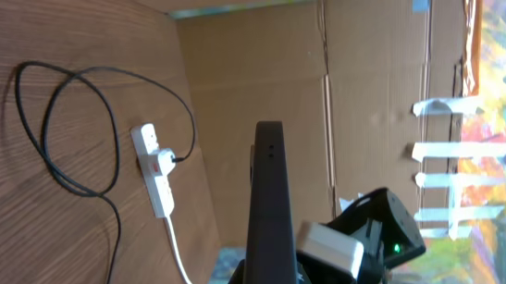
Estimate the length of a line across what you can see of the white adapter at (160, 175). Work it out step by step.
Actual span ≈ 20.5 cm
Endpoints: (146, 124), (171, 211)
Span in pixels = √((171 - 146)² + (211 - 124)²) = 91 px
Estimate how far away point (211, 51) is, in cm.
93.6
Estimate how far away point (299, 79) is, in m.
0.945
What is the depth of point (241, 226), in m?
1.146
